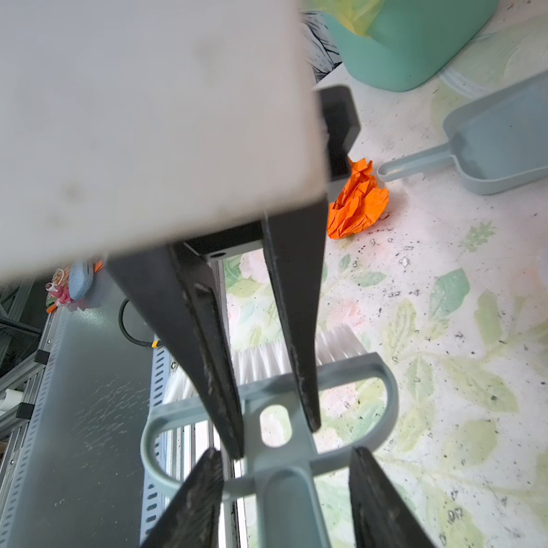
> If the dustpan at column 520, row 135 switched sides relative to the gripper, would it end up on the camera's right?
no
> If the dustpan were pushed to the left in the image, would it end up nearer the photo's centre?
yes
